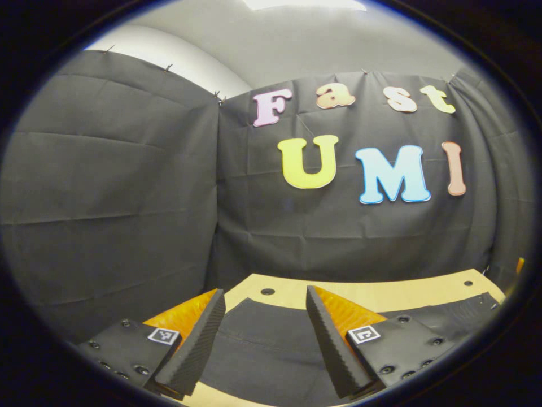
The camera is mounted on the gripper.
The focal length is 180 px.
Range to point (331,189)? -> approximately 90.6cm
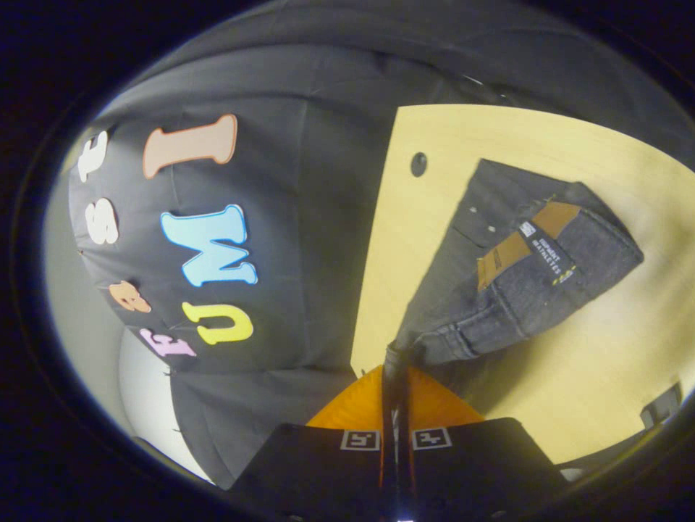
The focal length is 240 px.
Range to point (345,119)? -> approximately 55.6cm
